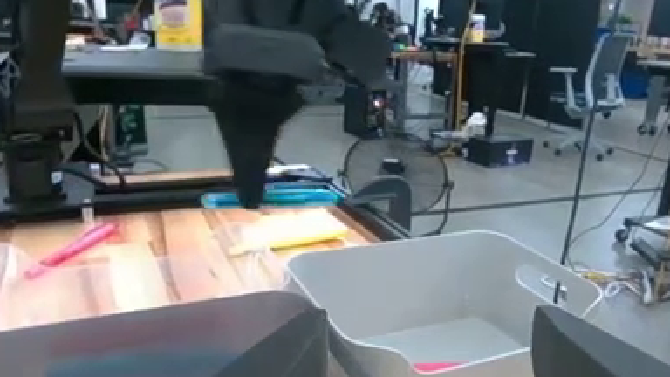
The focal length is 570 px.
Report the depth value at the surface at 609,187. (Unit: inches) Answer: I'd estimate 170.4in.
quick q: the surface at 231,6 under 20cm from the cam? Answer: No
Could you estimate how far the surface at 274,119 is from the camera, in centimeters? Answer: The camera is 35.6cm from the surface at 274,119.
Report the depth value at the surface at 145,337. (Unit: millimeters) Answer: Roughly 331mm from the viewpoint.
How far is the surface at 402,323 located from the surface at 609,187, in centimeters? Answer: Close to 440.8cm.
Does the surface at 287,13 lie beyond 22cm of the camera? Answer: Yes
